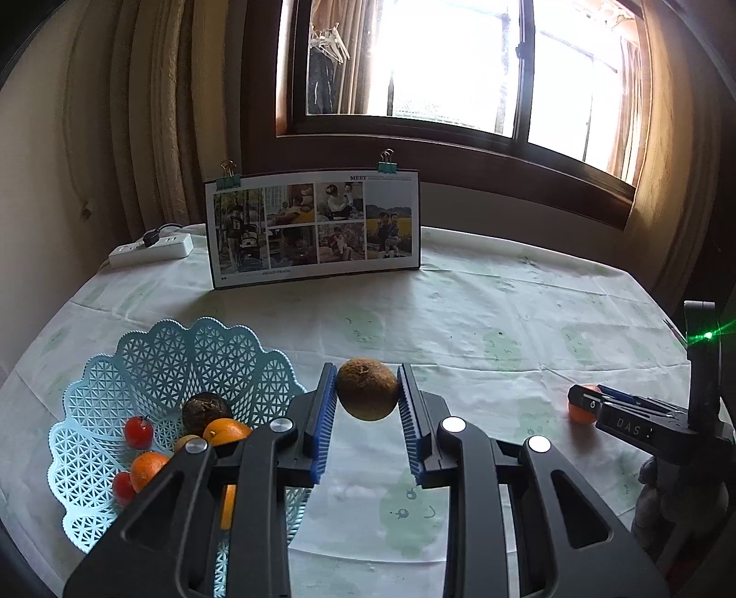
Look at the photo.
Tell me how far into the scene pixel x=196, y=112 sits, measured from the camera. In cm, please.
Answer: 50.7 cm.
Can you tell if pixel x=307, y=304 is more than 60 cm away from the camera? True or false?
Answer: False.
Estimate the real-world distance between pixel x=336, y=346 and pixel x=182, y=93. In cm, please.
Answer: 75.6 cm.
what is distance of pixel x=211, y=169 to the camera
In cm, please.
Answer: 62.5 cm.
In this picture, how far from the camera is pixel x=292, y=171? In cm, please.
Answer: 32.6 cm.
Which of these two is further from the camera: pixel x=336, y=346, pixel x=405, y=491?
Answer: Pixel x=336, y=346.
